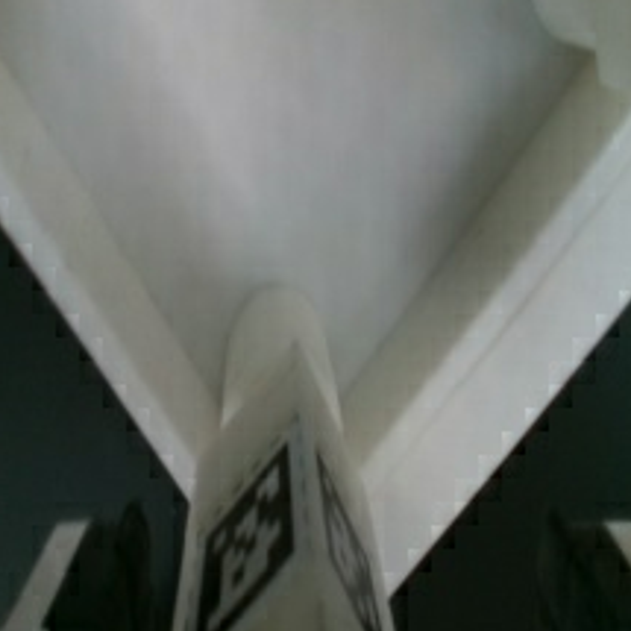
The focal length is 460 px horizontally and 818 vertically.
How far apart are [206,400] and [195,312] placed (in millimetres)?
16

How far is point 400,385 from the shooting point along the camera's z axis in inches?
5.27

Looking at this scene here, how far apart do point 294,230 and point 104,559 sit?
0.260ft

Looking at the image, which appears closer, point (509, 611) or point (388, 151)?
point (388, 151)

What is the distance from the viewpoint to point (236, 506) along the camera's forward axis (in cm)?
9.2

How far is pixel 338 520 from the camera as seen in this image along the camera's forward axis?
87mm

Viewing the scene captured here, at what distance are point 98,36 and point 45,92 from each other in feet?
0.055

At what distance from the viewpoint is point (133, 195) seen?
13.2cm

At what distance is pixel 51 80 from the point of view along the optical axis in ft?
0.403

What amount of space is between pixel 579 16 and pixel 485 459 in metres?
0.071

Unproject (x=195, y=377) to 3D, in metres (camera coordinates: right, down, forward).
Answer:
(-0.037, 0.011, 0.143)

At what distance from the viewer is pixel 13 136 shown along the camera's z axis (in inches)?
4.37

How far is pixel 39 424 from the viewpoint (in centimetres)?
14.7

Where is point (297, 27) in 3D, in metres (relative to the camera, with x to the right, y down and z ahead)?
(-0.005, -0.045, 0.127)

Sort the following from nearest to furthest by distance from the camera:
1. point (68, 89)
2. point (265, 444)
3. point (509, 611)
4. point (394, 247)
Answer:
point (265, 444)
point (68, 89)
point (394, 247)
point (509, 611)

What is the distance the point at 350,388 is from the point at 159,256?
63 millimetres

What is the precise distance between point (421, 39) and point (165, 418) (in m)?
0.091

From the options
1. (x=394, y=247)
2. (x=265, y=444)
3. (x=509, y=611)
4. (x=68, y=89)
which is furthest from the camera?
(x=509, y=611)

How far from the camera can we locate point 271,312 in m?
0.133

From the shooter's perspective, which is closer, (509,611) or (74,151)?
(74,151)

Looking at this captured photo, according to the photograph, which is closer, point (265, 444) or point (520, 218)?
point (265, 444)

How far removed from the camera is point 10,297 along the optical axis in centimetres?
13.7

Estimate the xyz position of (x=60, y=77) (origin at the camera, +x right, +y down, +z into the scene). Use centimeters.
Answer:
(-6.7, -3.5, 12.3)
